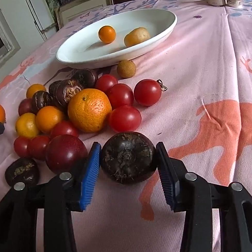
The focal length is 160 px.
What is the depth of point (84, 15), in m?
0.711
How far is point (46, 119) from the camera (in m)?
0.170
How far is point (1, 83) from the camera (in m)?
0.390
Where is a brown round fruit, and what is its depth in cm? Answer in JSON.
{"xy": [126, 68], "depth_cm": 21.4}
